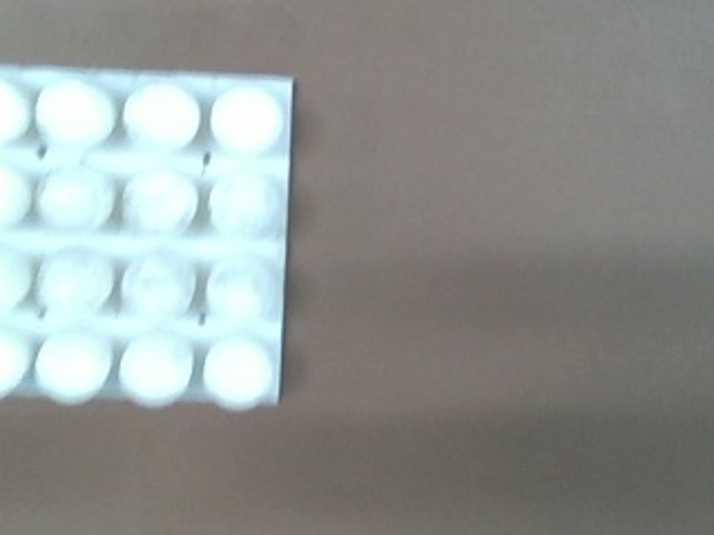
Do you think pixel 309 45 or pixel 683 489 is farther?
pixel 683 489

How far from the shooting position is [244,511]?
0.359 m

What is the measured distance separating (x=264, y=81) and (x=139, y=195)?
0.212 ft

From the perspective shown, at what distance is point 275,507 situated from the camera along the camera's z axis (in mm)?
360

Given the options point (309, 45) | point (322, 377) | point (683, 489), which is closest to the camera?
point (309, 45)

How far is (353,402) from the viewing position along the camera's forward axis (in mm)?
356

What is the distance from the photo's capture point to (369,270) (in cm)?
34.8

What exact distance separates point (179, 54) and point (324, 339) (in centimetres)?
12.6

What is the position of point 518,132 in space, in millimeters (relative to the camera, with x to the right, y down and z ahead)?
(63, -53, 344)

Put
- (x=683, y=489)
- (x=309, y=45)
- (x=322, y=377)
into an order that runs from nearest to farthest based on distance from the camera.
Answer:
(x=309, y=45), (x=322, y=377), (x=683, y=489)

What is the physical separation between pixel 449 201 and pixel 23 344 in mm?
177

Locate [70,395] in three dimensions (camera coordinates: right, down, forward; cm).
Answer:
(-11.2, 5.0, 33.0)

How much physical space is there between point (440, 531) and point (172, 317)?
0.145 m

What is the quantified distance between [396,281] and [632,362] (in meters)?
0.104

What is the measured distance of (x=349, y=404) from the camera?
14.01 inches

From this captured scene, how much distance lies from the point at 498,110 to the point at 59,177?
0.170 meters

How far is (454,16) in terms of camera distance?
33.4 cm

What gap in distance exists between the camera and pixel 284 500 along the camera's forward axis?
0.360m

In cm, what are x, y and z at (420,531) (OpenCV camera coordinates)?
(2.6, 11.1, 36.7)

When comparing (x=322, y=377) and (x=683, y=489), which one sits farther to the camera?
(x=683, y=489)

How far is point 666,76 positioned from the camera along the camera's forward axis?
34.6 cm

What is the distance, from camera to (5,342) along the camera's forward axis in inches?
12.90

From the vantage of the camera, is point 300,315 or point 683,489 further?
point 683,489
